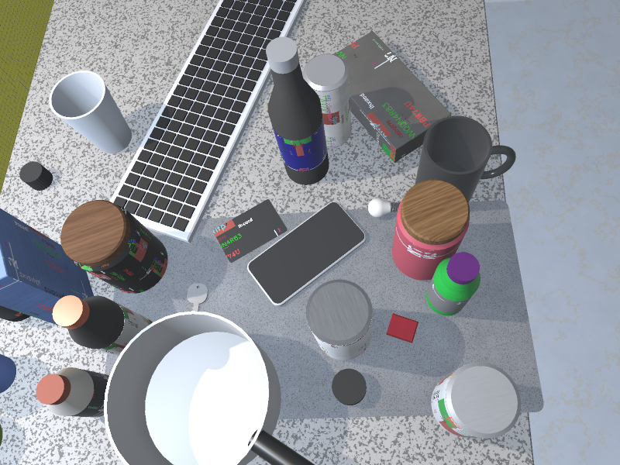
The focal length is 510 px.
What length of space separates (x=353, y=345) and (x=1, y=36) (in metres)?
0.85

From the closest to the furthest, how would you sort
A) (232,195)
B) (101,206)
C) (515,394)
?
(515,394), (101,206), (232,195)

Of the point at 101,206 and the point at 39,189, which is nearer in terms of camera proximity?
the point at 101,206

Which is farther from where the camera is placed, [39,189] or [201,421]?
[39,189]

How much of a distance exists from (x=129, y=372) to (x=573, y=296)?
3.410 ft

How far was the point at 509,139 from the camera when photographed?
136.8cm

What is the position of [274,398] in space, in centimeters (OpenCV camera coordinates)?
(-3.8, 17.7, 54.7)

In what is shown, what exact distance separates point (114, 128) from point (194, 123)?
0.11 meters

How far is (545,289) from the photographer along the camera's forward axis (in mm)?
1217

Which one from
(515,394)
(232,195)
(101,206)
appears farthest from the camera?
(232,195)

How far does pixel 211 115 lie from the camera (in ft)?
2.39

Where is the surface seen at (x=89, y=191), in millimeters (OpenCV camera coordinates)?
(-311, -58, 725)

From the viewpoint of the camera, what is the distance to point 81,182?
0.73 meters

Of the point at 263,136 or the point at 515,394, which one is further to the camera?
the point at 263,136

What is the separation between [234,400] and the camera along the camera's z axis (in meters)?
0.60

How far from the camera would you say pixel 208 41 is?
0.78 m

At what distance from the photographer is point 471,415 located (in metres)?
0.46

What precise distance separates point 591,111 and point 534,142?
181 mm

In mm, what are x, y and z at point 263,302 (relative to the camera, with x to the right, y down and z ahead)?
(-58, 87, 641)

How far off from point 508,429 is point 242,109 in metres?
0.52

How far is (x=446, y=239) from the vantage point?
0.50 m

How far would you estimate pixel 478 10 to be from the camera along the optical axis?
769 millimetres

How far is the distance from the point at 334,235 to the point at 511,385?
10.94 inches
